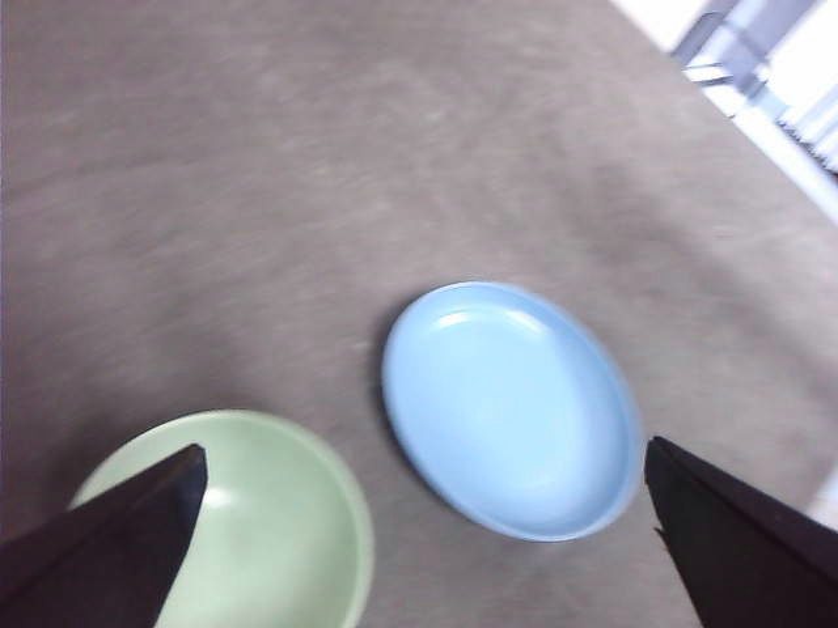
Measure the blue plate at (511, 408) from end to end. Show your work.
Real span ≈ 20.6 cm
Endpoints: (408, 307), (617, 516)
Span in pixels = √((617 - 408)² + (516 - 307)²) = 296 px
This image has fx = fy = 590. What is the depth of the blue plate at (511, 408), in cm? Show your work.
Distance from the camera = focal length · real span / span in pixels = 590 · 20.6 / 296 = 41.1 cm
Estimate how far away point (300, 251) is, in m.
0.462
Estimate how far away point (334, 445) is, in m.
0.387
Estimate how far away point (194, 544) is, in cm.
32.6
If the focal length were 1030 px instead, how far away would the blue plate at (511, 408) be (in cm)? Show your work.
Distance from the camera = focal length · real span / span in pixels = 1030 · 20.6 / 296 = 71.7 cm
